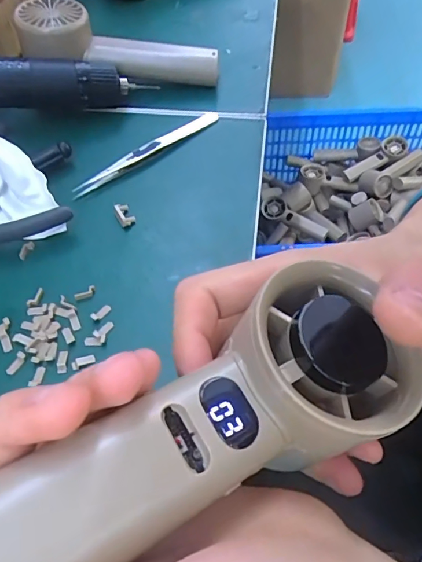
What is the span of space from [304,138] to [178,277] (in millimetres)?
886

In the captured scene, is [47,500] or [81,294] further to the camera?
[81,294]

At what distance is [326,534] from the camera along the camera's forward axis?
122mm

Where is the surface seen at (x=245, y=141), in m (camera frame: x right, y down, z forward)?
(0.027, -0.109, 0.345)

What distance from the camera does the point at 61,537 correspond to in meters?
0.10

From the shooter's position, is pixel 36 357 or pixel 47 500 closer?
pixel 47 500

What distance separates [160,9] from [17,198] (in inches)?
11.35

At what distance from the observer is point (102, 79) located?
33.9cm

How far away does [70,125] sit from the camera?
359 mm

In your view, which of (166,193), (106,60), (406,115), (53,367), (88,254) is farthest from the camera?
(406,115)

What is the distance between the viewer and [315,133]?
1040 mm

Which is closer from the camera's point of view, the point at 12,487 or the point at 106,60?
the point at 12,487

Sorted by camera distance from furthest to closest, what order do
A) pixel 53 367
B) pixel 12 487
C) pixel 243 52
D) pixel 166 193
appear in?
pixel 243 52 > pixel 166 193 > pixel 53 367 > pixel 12 487

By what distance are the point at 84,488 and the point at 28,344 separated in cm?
15.4

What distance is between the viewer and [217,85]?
1.224 feet

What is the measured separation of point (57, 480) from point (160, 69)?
335 millimetres

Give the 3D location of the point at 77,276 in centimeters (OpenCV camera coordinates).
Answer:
(-8.1, -0.3, 27.4)

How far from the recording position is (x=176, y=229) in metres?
0.29

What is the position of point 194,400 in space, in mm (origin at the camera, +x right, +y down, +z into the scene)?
(-5, 34, 128)

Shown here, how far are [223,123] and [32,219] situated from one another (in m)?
0.17

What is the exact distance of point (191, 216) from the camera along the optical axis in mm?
303

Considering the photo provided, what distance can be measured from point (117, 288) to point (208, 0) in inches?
14.46

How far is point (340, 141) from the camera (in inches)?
41.48
